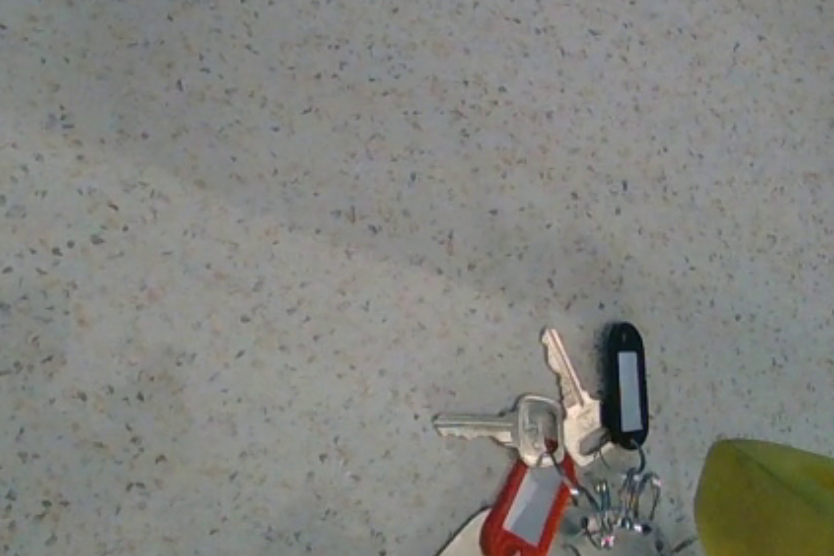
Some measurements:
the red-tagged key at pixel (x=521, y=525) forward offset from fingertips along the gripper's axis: 12 cm
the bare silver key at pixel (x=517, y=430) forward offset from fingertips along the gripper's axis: 14 cm
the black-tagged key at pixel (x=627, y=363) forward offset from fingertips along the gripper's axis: 17 cm
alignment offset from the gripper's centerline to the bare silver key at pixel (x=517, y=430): right 7 cm / down 13 cm
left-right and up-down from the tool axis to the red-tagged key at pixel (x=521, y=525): right 7 cm / down 16 cm
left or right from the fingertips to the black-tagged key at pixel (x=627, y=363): right
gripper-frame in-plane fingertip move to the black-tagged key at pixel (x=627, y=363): right 11 cm / down 12 cm
